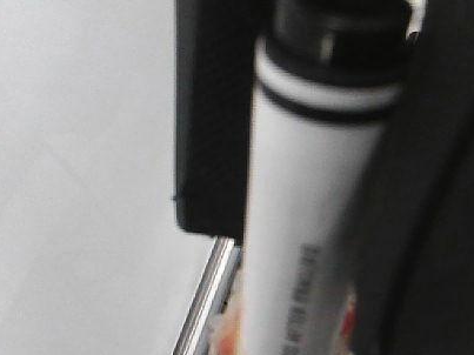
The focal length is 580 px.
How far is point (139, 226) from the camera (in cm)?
26.7
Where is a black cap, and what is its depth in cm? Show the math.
Pixel: (354, 35)
Edge pixels: (273, 36), (405, 36)
Apparent size = 405 - 273 = 132 px
True size ≈ 1.2 cm
Distance from the camera = focal length · true size / apparent size = 580 · 1.2 / 132 = 5.3 cm
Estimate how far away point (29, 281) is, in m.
0.222
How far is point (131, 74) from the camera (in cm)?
26.2
